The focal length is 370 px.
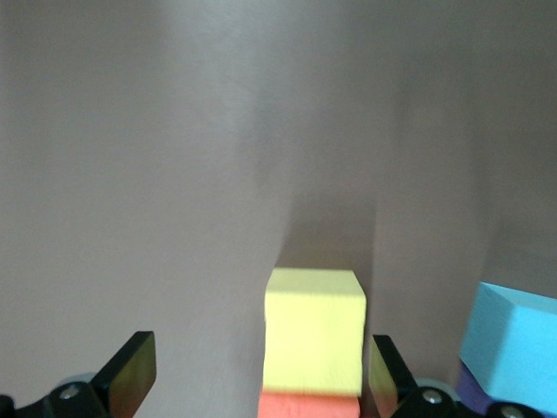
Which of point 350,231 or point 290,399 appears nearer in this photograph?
point 290,399

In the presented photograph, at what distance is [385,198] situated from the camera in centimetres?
26.1

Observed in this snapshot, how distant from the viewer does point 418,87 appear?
9.99 inches

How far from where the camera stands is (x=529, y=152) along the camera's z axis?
0.252 m

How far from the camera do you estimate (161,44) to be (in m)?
0.263

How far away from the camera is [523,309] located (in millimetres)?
206

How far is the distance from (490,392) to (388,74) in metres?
0.214

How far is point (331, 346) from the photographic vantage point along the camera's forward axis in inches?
8.18

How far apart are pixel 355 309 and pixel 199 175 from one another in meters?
0.144

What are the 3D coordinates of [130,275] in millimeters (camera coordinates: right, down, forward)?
(-112, 51, 277)

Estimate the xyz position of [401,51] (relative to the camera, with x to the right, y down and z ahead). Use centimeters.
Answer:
(8.6, -11.0, 25.3)

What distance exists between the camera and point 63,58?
26.8cm

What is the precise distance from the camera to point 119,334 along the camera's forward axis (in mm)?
281

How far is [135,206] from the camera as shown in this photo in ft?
0.895

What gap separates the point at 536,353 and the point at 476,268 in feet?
0.225

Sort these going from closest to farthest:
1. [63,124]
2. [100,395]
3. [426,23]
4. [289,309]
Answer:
[100,395]
[289,309]
[426,23]
[63,124]

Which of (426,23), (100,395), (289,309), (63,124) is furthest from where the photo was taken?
(63,124)

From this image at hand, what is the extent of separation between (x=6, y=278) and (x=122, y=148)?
13.8 cm

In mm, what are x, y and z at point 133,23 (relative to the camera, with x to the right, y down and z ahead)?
(-104, -132, 263)

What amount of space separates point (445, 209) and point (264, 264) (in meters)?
0.137

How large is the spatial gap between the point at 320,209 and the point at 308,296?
7.8 centimetres

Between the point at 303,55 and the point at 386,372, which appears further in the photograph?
the point at 303,55
